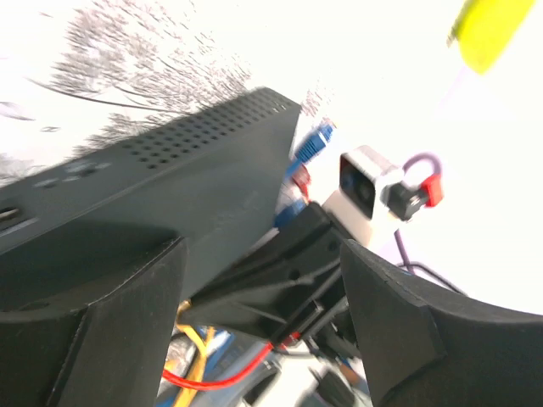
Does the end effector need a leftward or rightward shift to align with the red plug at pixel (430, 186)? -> right
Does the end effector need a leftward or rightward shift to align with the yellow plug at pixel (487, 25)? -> right
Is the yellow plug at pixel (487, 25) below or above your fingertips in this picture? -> above
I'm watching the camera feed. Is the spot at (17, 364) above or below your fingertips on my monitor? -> below
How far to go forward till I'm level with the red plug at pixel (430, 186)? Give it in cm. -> 6.8
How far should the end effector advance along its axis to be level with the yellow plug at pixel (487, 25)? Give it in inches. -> 12.8
